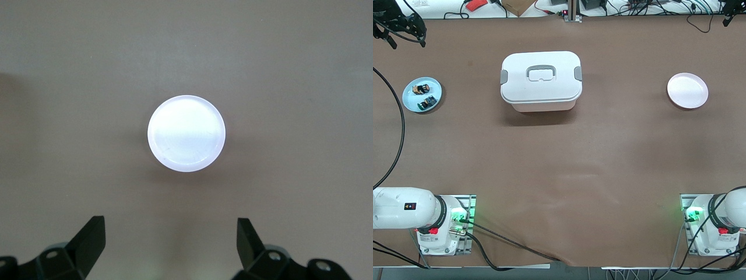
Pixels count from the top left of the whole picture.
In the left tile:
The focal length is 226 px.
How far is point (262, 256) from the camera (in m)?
0.105
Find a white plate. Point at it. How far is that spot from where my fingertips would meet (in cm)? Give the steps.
Where the fingertips would meet: pixel (173, 223), depth ≈ 16.4 cm
White plate: pixel (186, 133), depth ≈ 54.5 cm
Ahead = object depth - fingertip depth = 54.5 - 16.4 = 38.1 cm
Right of the fingertips ≈ 0.8 cm
Down from the fingertips ≈ -7.8 cm
Straight-line distance = sqrt(ahead^2 + right^2 + down^2) = sqrt(38.1^2 + 0.8^2 + (-7.8)^2) = 38.9 cm
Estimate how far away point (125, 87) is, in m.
0.528
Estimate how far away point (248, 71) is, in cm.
52.7
